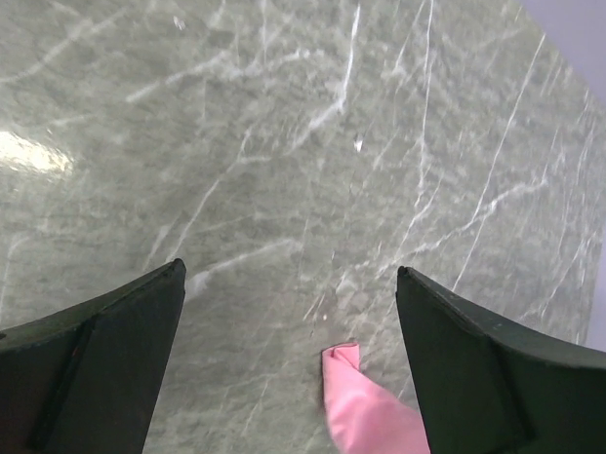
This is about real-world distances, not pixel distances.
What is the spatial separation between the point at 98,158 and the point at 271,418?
0.781 feet

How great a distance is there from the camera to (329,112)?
333 millimetres

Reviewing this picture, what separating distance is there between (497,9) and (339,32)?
266 mm

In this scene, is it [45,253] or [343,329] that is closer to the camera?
[45,253]

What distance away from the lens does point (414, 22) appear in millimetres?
387

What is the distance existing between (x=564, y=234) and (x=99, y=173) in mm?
650

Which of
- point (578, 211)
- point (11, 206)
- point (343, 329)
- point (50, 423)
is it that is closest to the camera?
point (50, 423)

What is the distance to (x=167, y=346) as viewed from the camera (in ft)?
0.434

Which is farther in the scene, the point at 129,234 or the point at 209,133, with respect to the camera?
the point at 209,133

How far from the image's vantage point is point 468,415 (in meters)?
0.084

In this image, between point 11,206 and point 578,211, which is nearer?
point 11,206

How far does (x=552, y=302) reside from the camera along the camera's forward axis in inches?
22.98

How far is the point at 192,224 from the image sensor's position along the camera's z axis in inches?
10.67

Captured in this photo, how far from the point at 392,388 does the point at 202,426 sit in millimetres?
201

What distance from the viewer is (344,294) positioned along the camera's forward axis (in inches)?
13.82

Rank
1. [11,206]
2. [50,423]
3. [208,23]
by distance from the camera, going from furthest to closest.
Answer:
[208,23] > [11,206] > [50,423]

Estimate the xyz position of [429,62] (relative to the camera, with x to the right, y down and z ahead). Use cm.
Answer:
(13.5, -17.5, 40.3)

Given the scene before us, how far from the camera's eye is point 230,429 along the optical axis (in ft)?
0.963

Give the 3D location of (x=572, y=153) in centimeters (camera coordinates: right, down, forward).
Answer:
(42.8, -11.7, 59.8)

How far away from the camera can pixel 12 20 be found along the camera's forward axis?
0.211 metres

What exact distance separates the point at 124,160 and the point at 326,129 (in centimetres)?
16.6

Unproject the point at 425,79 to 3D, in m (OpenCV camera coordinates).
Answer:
(0.130, -0.156, 0.400)

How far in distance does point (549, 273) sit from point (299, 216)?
1.518ft
